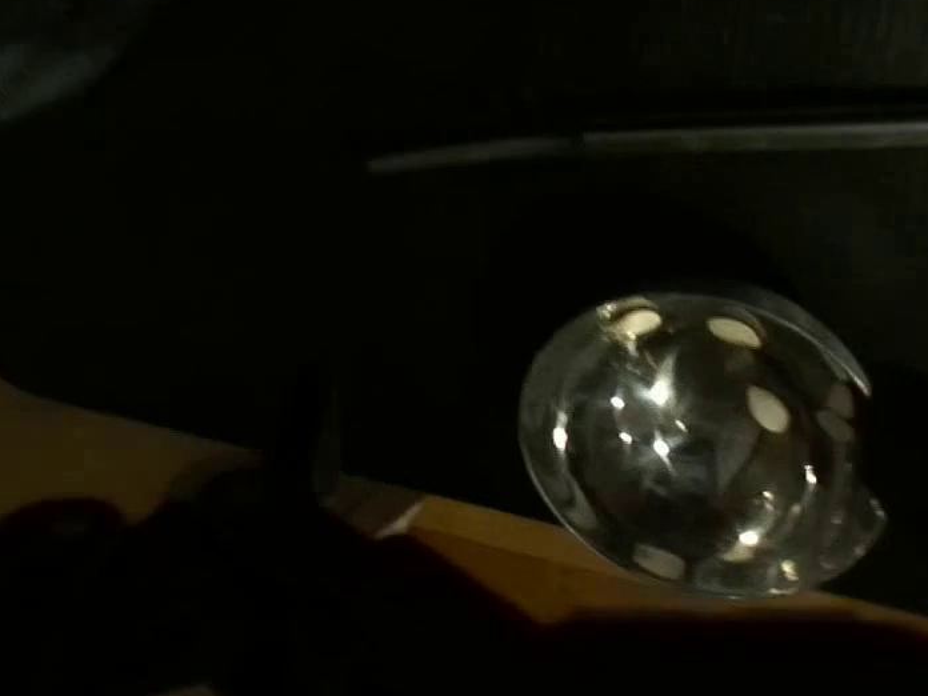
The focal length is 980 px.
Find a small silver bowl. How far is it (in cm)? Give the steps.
Position in the image: (698, 394)
Edge pixels: (681, 291), (715, 596)
Span in pixels = √((715 - 681)² + (596 - 291)²) = 307 px
Physical span ≈ 10.7 cm
Distance from the camera = focal length · physical span / span in pixels = 980 · 10.7 / 307 = 34.2 cm
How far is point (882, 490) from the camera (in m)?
0.153
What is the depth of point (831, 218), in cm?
33.4
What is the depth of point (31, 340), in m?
0.517
